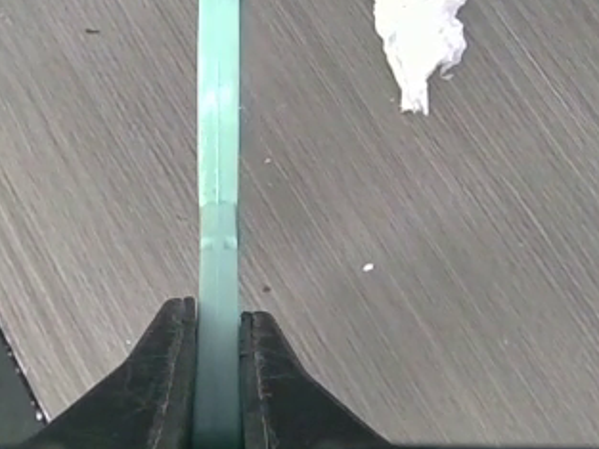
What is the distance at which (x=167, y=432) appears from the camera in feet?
0.28

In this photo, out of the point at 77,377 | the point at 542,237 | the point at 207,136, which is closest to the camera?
the point at 207,136

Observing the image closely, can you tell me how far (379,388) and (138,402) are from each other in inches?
12.59

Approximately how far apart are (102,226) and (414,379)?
7.36 inches

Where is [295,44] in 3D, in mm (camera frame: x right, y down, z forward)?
(-3, -102, 429)

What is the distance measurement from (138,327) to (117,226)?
57 millimetres

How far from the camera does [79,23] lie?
0.43m

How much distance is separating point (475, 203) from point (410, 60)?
8.6cm

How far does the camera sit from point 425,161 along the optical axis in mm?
421

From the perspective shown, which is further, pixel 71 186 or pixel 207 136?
pixel 71 186

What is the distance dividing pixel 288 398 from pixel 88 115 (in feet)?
1.15

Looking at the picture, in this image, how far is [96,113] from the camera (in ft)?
1.37

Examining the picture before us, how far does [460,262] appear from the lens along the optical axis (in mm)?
413

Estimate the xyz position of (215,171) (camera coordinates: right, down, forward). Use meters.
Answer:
(-0.019, -0.012, 0.162)

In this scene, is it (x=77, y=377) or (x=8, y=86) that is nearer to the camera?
(x=77, y=377)

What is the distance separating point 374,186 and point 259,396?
1.074 ft

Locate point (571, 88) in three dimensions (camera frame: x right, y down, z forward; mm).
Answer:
(151, -76, 433)

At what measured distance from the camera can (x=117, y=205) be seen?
409mm

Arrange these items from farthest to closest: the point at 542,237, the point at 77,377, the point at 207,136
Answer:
the point at 542,237, the point at 77,377, the point at 207,136

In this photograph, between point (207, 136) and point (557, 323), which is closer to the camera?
point (207, 136)

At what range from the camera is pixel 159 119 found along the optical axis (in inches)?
16.45

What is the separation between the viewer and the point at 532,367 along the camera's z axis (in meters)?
0.41

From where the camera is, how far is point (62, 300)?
1.307ft
